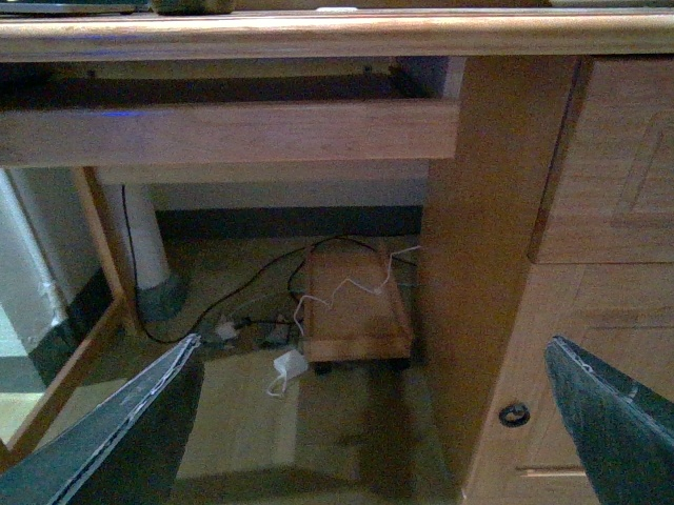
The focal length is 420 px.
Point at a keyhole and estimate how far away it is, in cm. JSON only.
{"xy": [515, 413], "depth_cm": 56.0}
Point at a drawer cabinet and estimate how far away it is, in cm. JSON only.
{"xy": [621, 264], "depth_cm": 43.6}
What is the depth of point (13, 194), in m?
0.823
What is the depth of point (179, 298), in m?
1.158
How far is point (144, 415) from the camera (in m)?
0.075
